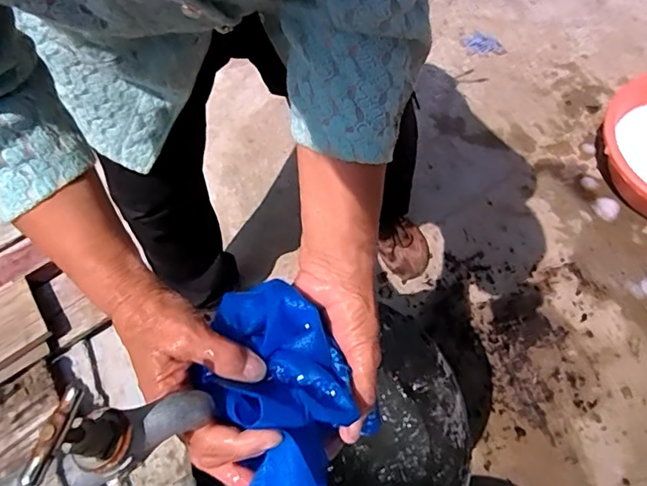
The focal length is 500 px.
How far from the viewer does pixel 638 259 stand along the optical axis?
0.972 metres

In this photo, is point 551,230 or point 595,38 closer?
point 551,230

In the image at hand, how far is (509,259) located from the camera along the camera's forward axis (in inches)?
39.26

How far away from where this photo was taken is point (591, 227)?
1003 millimetres

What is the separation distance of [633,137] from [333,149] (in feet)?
3.494

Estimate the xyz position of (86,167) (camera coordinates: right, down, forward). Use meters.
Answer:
(-0.170, -0.056, 0.365)

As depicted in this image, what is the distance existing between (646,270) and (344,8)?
36.77 inches

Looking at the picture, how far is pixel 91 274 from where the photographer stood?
348 millimetres

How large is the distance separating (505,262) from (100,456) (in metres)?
0.878

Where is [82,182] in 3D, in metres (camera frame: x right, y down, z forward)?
(-0.168, -0.045, 0.358)

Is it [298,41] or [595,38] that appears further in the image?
[595,38]

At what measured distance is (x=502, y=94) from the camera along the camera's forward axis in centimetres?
116.4

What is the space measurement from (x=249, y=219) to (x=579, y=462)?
29.96 inches

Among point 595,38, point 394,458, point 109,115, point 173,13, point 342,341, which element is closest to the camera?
point 173,13

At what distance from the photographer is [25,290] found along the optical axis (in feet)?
3.165

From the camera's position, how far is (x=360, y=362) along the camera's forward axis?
1.169ft

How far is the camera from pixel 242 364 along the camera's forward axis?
33.4 centimetres

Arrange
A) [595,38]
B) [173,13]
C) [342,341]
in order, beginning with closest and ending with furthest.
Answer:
[173,13], [342,341], [595,38]

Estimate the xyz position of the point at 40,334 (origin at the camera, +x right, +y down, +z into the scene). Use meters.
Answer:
(-0.492, 0.153, 0.924)

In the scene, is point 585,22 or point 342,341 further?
point 585,22

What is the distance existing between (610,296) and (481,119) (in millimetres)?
480

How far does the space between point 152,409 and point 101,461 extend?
0.101 feet

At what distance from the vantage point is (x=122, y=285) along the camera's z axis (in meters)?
0.349
